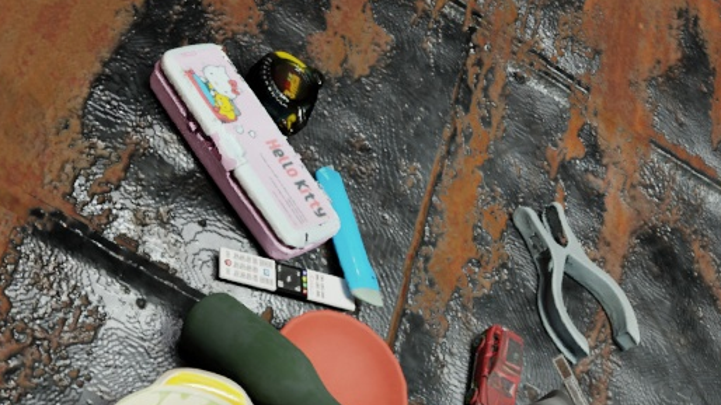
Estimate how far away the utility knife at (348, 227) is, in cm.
110.4
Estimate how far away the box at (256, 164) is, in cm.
107.4
